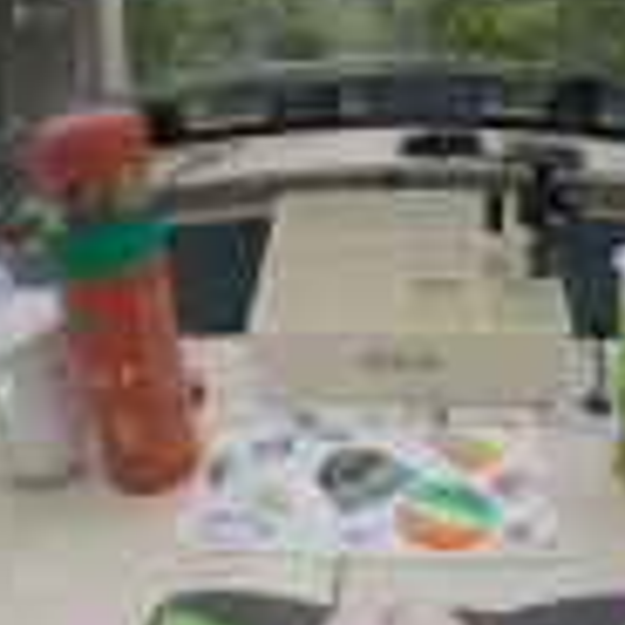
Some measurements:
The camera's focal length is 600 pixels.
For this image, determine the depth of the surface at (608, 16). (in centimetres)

Close to 429.0 centimetres.

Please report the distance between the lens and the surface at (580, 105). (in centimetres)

The surface at (580, 105) sits about 249.8 centimetres away.

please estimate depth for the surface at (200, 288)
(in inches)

That's 69.2 inches.

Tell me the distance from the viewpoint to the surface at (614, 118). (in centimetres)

336.3 centimetres.

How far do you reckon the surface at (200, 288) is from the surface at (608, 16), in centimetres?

roughly 459.9 centimetres

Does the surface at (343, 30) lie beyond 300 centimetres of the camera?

yes

